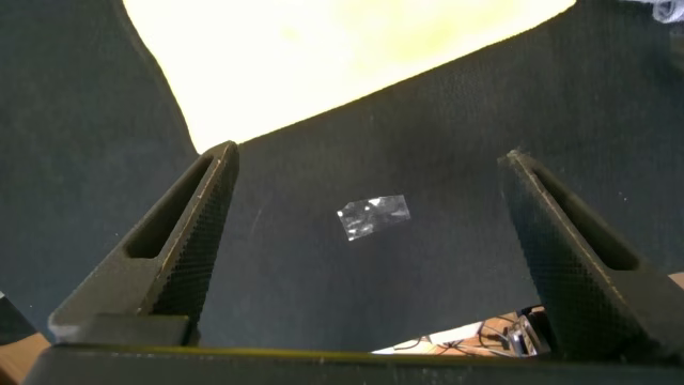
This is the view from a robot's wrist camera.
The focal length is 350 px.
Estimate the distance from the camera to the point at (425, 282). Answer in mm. Relative to the camera, the point at (425, 282) sits at a depth of 320 mm.
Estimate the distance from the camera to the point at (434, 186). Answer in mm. Relative to the camera, the point at (434, 186) sits at a depth of 283 mm.
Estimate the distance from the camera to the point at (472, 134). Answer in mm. Relative to the camera, the point at (472, 134) sits at a depth of 263 mm.
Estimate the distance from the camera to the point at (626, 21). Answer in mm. Relative to the camera, the point at (626, 21) sits at a depth of 222 mm.
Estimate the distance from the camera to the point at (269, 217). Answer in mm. Relative to the camera, the point at (269, 217) sits at a depth of 317 mm.
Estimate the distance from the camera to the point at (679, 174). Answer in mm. Relative to the camera, the point at (679, 174) sits at a depth of 253 mm.
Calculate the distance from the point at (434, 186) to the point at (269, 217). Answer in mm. Measured in 3D, the distance from the point at (434, 186) to the point at (269, 217) is 148 mm.
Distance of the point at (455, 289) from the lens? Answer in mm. The estimated depth of the point at (455, 289) from the camera is 318 mm.
